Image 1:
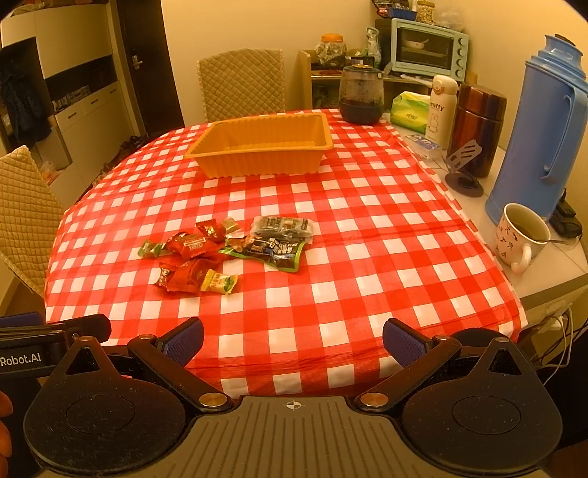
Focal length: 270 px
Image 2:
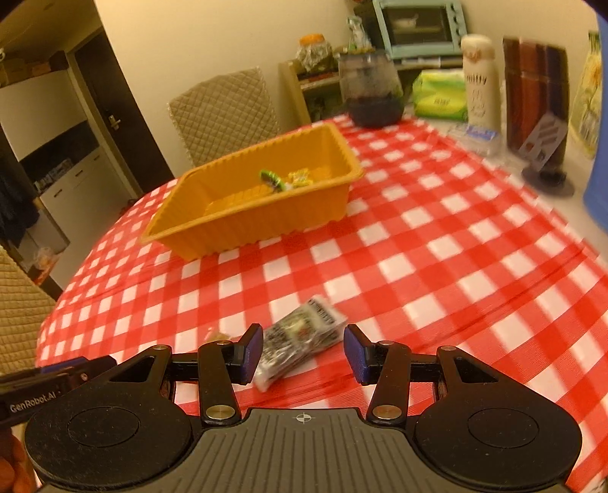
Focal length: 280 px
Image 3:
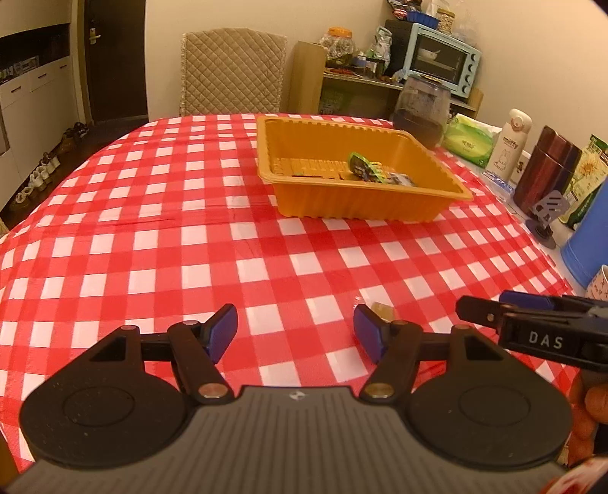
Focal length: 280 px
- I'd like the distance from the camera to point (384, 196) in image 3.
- It's about 311 mm away.
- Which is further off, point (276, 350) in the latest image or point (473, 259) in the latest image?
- Point (473, 259) in the latest image, I'd say.
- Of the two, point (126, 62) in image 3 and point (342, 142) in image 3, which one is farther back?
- Point (126, 62) in image 3, by depth.
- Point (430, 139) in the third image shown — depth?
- Approximately 568 mm.
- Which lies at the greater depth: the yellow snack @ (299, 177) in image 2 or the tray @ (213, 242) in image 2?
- The farther one is the yellow snack.
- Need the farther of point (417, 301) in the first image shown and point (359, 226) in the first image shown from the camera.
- Probably point (359, 226) in the first image shown.
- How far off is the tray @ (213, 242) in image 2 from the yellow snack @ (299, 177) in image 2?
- About 167 mm.
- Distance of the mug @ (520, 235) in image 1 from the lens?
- Approximately 272 mm.
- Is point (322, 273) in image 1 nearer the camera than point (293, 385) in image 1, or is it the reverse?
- It's point (293, 385) in image 1.
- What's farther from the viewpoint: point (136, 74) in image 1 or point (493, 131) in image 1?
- Point (136, 74) in image 1, it's more distant.
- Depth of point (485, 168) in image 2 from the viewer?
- Maybe 317 mm.
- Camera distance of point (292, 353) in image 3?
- Depth: 214 mm.
